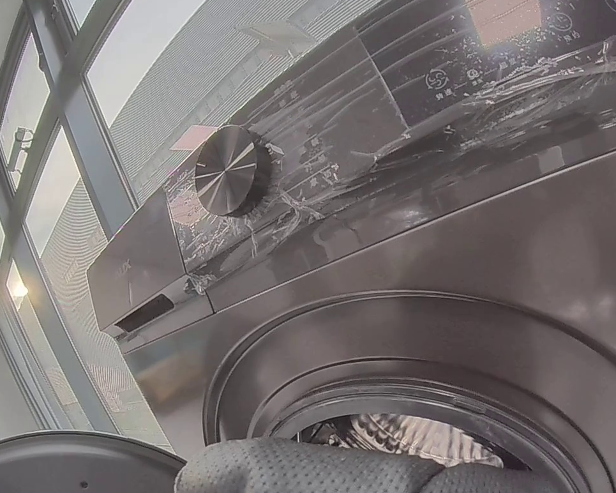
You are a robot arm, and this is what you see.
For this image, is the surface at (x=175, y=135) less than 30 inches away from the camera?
no
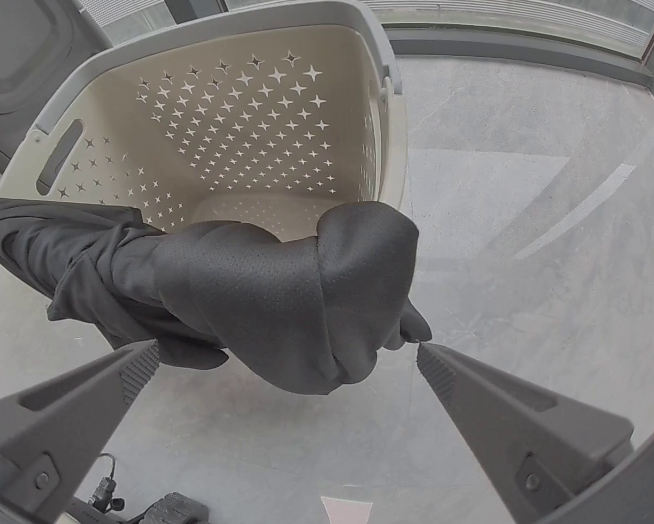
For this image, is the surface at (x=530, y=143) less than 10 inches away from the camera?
no
